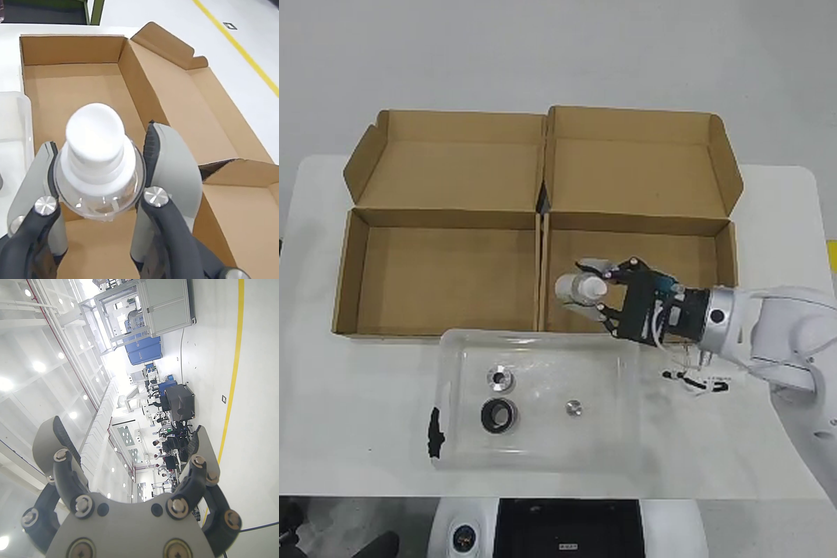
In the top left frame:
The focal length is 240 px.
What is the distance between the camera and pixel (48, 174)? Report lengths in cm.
10.1
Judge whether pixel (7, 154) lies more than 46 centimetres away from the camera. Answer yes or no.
No
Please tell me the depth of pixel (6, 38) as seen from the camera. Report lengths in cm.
50.6
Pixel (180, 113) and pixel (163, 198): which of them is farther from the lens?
pixel (180, 113)
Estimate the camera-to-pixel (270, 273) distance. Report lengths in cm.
32.2
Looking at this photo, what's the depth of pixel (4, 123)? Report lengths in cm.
33.9
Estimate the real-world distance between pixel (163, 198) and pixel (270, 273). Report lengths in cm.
32.2
